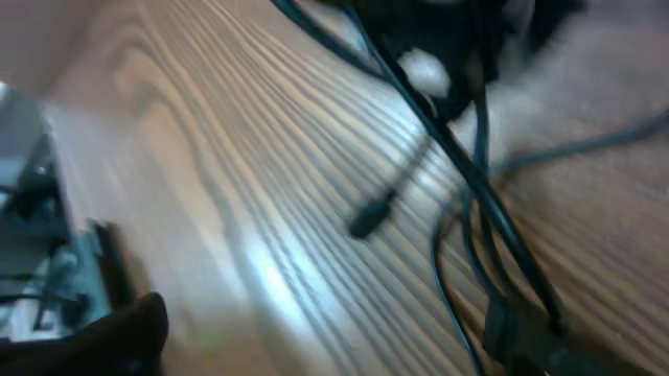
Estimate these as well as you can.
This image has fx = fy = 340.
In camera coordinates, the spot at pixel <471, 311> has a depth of 14 centimeters.
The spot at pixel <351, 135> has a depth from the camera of 20 centimeters.
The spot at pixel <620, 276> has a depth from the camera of 12 centimeters.
